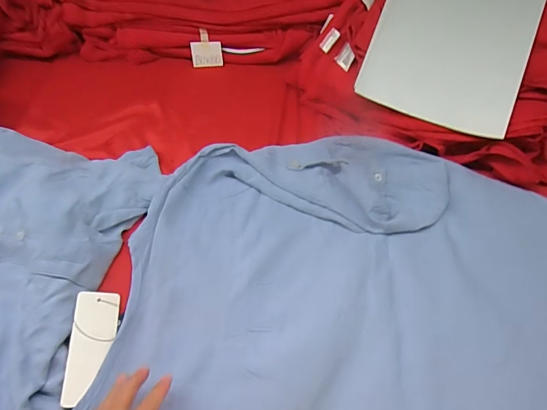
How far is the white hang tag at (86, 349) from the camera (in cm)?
43.2
